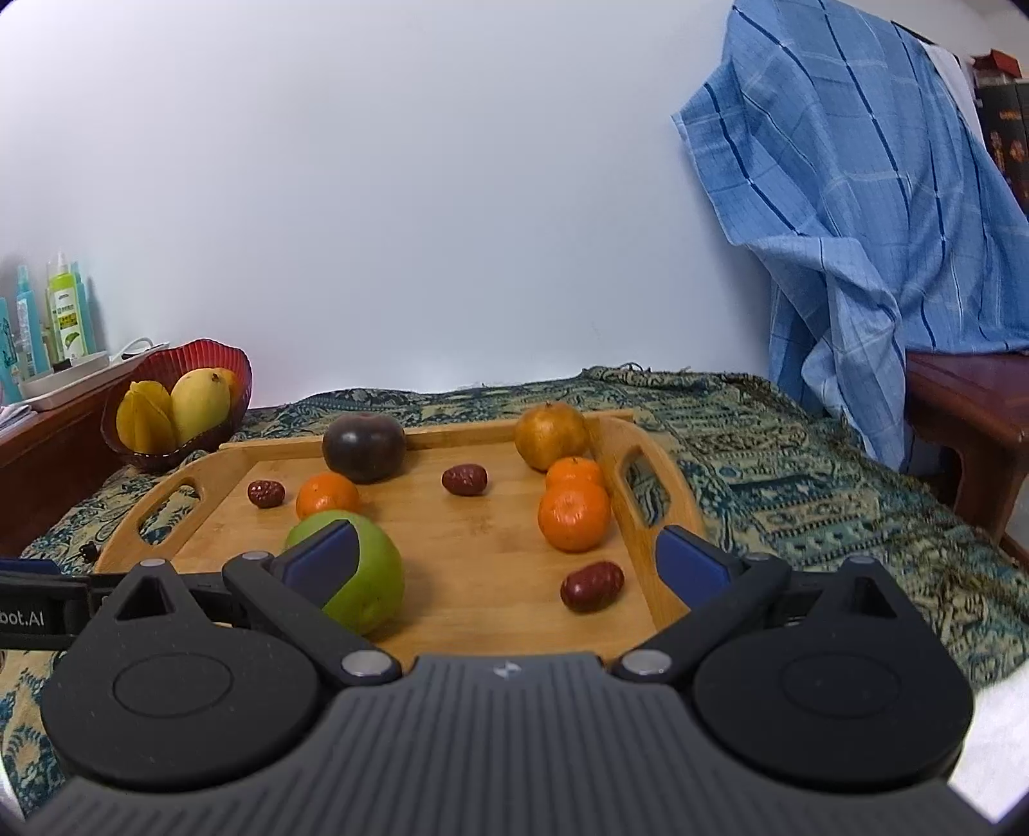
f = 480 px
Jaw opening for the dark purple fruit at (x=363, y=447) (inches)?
2.6in
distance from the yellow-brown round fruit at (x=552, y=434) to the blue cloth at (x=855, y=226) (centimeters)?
48.2cm
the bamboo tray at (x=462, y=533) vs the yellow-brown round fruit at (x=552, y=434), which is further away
the yellow-brown round fruit
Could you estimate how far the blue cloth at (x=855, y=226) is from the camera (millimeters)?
446mm
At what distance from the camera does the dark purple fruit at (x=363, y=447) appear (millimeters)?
339mm
